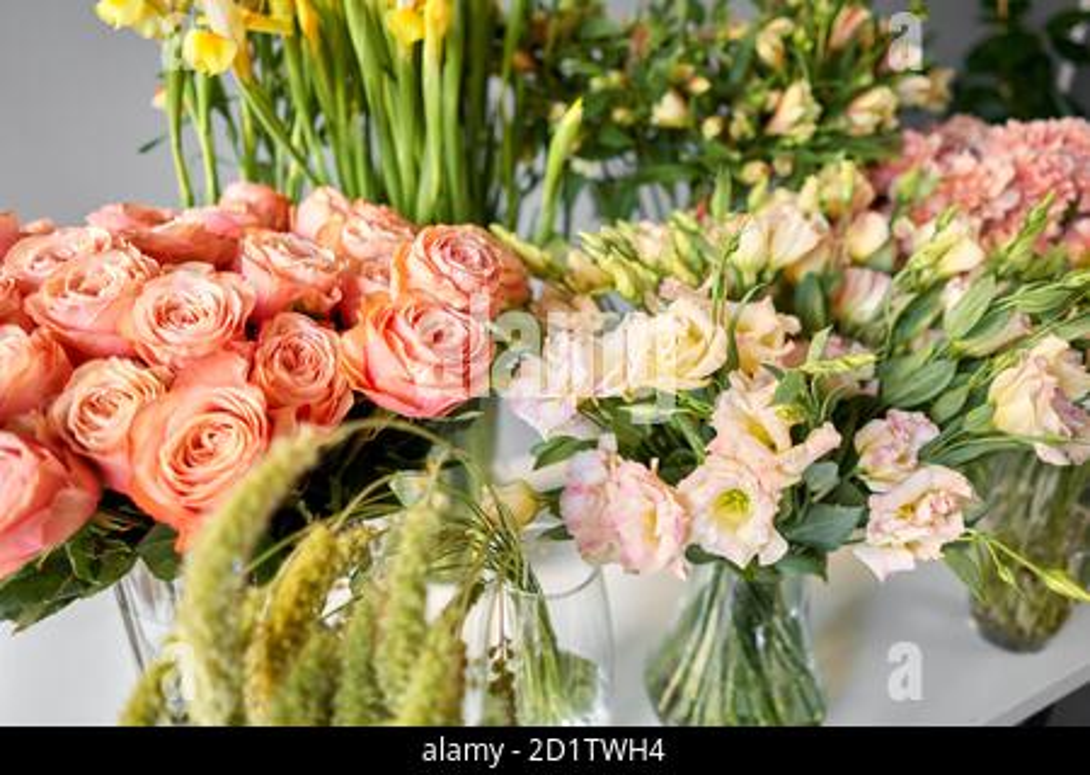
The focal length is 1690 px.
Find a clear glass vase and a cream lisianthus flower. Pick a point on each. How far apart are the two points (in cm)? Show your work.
Clear glass vase: pixel (546, 645), depth ≈ 115.1 cm
Cream lisianthus flower: pixel (766, 432), depth ≈ 111.8 cm
Offset across the image ≈ 20.7 cm
Depth offset = 115.1 − 111.8 = 3.3 cm
Straight-line distance = √(offset across the image² + depth offset²) = √(20.7² + 3.3²) = 21.0 cm
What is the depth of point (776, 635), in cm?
137.2
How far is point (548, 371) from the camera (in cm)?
115.0
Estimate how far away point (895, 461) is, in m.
1.150
